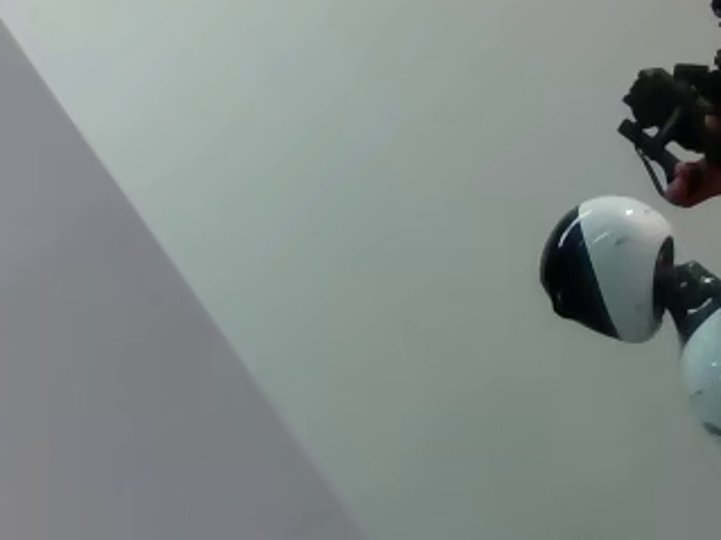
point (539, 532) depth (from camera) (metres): 2.58
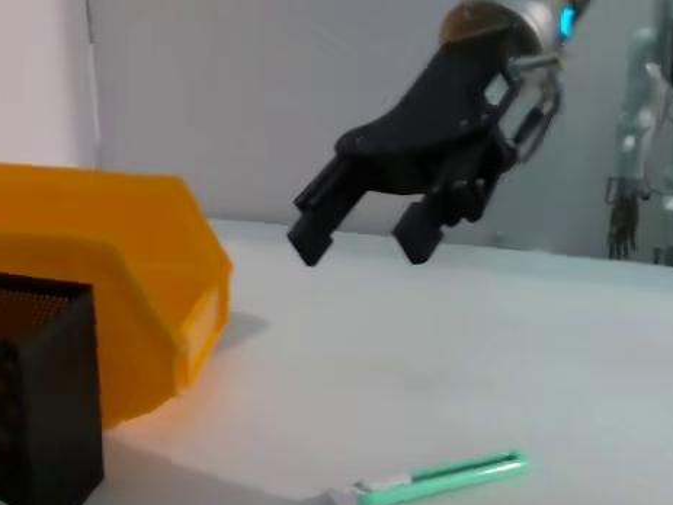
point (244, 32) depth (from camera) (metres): 0.88
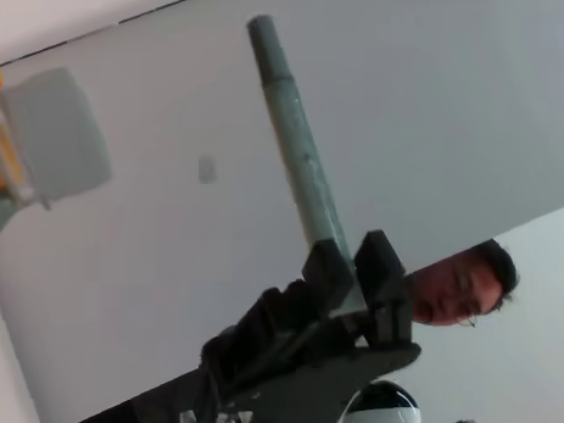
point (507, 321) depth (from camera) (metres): 2.85
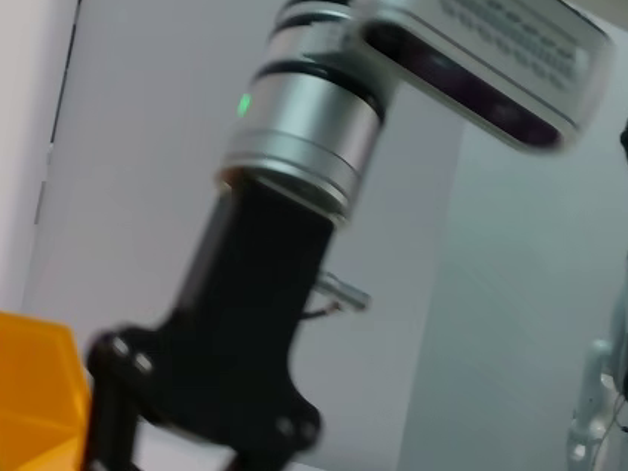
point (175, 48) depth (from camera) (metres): 0.91
